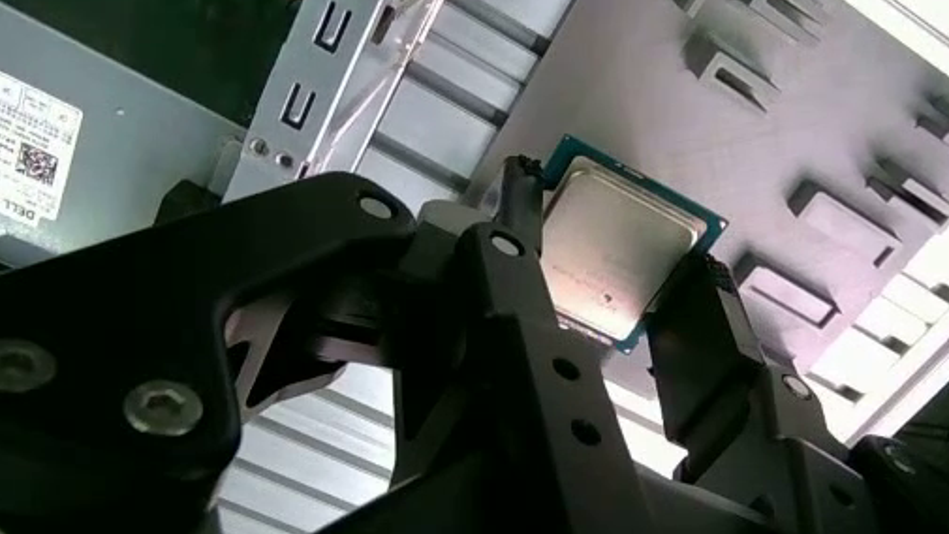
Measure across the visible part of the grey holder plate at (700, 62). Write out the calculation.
Physical size ≈ 21.3 cm
Opposite edges: (559, 32), (919, 246)
Size in pixels = √((919 - 559)² + (246 - 32)²) = 419 px
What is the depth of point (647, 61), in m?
0.341
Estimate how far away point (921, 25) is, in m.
0.337
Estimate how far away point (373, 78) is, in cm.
23.2
